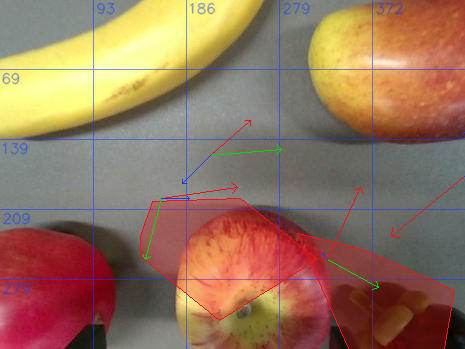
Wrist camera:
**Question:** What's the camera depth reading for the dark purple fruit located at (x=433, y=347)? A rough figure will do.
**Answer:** 17cm

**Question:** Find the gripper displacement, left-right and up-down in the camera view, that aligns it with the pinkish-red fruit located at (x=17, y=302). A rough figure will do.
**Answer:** left by 8cm, up by 2cm

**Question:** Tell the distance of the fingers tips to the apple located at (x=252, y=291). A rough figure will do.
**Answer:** 3cm

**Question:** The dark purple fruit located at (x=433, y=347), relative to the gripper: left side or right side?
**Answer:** right

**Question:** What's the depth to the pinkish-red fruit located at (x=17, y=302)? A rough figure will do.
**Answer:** 15cm

